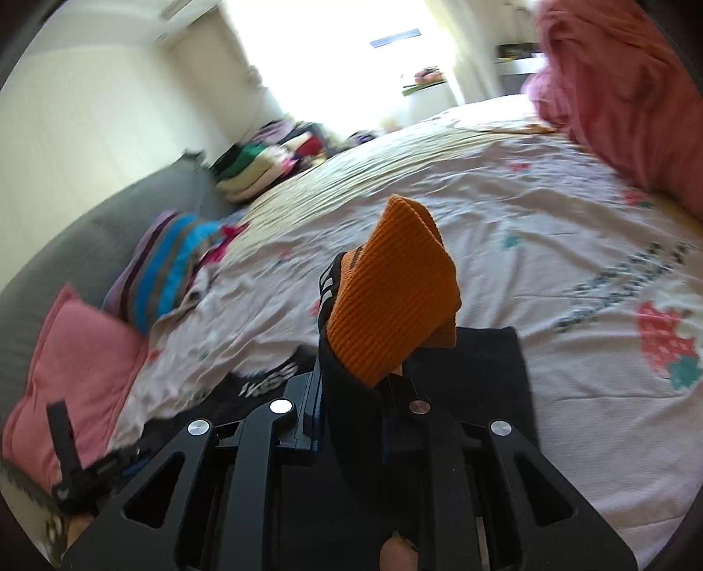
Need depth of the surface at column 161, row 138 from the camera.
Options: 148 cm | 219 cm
148 cm

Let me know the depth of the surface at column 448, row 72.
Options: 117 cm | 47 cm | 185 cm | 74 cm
185 cm

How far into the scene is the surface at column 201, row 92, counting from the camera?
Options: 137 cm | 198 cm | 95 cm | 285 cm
198 cm

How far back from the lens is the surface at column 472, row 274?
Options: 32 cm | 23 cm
32 cm

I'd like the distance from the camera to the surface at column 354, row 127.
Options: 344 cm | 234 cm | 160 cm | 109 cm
234 cm

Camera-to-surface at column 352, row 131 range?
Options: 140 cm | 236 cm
236 cm

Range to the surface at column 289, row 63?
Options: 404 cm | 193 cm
193 cm

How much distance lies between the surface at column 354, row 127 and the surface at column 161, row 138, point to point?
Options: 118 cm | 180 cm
180 cm

